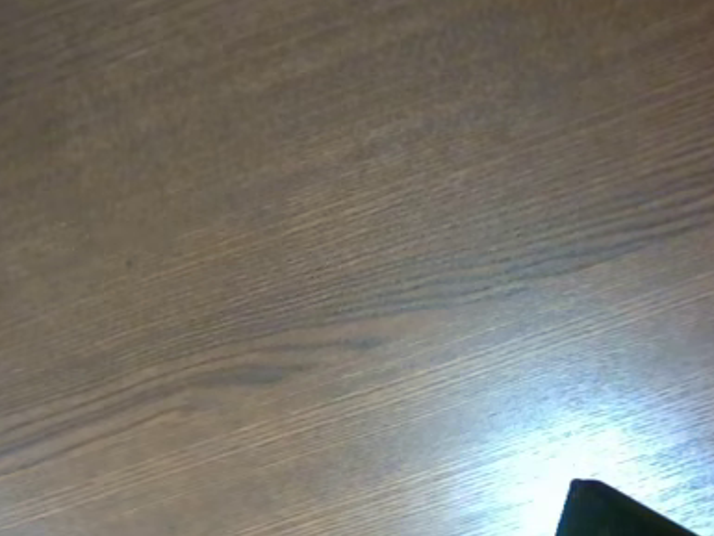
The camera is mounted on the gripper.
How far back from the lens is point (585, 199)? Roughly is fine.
305 mm
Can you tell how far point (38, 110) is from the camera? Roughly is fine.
270 mm
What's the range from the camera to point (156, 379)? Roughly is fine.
285 mm
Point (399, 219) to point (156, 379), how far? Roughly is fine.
141 mm
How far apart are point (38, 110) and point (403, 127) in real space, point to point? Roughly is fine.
174 mm
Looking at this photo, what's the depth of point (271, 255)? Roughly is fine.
288 mm
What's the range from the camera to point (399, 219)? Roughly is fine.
295 mm
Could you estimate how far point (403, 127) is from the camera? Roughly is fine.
292 mm
